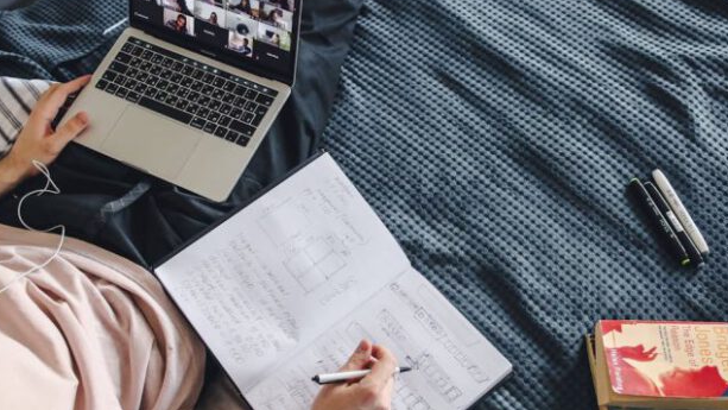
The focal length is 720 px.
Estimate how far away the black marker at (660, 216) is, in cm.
98.3
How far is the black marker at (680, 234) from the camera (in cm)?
97.8
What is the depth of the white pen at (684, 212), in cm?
98.7
